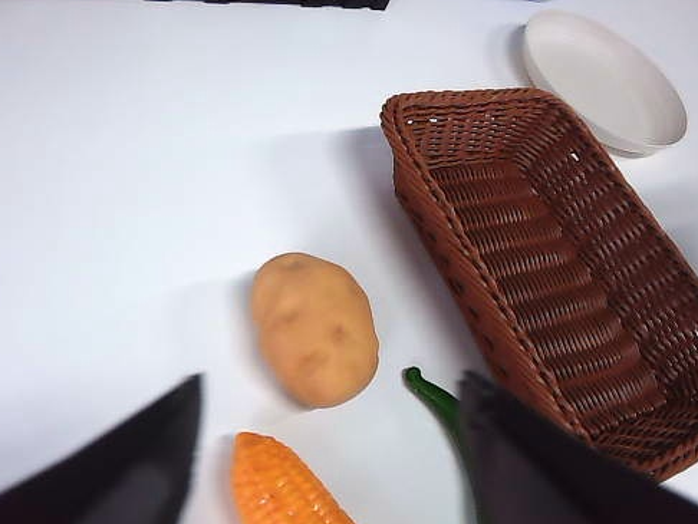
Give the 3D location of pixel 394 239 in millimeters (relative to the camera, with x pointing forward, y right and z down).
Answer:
(474, 33, -17)

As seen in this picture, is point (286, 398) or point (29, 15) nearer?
point (286, 398)

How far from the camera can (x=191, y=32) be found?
0.521 metres

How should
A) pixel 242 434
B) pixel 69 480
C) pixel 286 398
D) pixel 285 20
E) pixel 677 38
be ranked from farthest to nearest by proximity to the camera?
1. pixel 677 38
2. pixel 285 20
3. pixel 286 398
4. pixel 242 434
5. pixel 69 480

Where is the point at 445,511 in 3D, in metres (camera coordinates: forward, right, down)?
(0.371, 0.055, 0.141)

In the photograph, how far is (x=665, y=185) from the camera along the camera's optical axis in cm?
65.2

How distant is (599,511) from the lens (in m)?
0.081

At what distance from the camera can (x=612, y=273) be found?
48.7 cm

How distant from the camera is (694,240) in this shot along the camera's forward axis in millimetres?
617

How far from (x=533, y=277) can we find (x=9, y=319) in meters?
0.340

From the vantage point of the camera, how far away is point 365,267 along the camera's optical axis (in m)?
0.450

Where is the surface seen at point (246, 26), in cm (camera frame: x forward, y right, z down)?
(55.0, -8.7, -19.9)

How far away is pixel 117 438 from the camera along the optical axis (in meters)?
0.100

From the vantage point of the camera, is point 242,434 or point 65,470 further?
point 242,434

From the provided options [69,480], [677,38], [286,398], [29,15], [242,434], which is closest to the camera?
[69,480]

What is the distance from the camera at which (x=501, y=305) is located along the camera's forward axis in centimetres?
36.6

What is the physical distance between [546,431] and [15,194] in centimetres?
36.5

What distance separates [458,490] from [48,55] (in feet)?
1.293

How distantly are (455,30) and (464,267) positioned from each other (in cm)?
36.8

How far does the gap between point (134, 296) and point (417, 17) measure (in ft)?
1.421

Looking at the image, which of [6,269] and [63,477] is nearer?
[63,477]

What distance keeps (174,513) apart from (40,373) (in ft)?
0.823

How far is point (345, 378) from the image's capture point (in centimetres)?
33.0
